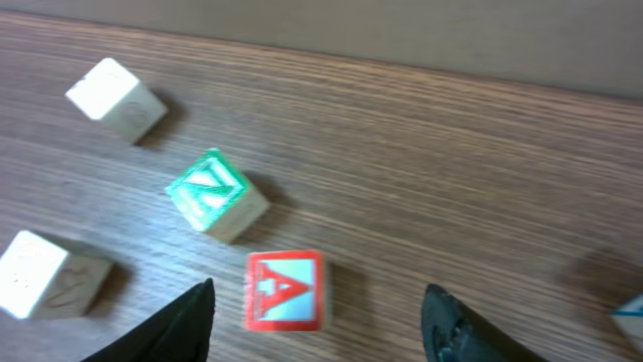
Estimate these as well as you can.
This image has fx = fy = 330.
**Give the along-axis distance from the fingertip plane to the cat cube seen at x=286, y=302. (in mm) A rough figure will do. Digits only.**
21

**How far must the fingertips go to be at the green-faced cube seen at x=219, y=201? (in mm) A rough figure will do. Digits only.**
70

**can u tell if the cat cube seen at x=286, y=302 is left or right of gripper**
left

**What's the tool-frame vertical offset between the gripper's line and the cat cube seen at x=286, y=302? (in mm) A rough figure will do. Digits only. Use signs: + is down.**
22

